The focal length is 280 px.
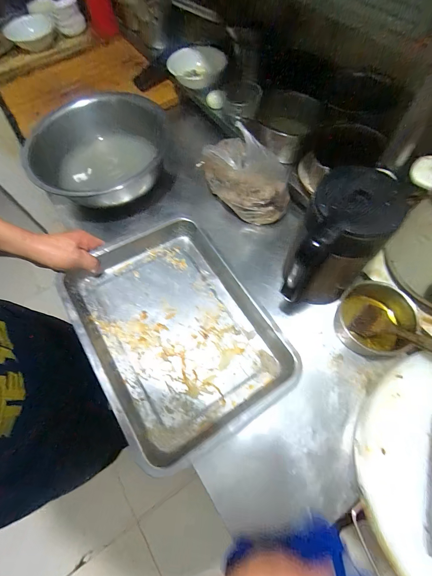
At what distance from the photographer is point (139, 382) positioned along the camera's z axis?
1.524ft

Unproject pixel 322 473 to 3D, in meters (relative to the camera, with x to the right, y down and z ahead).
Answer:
(0.174, 0.305, 0.456)

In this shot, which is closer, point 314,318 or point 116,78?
point 314,318

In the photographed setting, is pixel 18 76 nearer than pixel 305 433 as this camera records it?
No

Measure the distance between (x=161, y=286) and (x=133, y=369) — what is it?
6.57 inches

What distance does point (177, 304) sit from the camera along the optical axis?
1.760 feet

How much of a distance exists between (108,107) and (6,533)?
1212 millimetres

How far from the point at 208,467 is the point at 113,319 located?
305 millimetres

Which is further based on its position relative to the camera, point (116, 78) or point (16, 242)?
point (116, 78)

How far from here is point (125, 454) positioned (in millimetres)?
1213

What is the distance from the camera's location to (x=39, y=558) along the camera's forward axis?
772mm

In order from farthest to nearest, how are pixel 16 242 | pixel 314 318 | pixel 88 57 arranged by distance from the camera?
pixel 88 57, pixel 314 318, pixel 16 242

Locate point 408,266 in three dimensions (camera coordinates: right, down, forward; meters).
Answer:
(0.355, -0.040, 0.510)

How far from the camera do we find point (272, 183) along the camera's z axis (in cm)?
58.9

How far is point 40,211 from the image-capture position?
3.831 ft

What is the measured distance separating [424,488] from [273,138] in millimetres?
711

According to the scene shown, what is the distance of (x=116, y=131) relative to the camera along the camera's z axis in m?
0.79

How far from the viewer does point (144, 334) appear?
19.83 inches

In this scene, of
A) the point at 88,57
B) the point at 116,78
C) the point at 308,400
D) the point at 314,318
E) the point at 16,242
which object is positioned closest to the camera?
the point at 16,242

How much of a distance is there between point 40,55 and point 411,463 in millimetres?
1704

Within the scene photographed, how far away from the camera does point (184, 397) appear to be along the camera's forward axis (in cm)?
46.2

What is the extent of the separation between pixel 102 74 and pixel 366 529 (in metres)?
1.45

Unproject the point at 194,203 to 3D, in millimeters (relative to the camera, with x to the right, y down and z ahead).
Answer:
(-58, -222, 729)
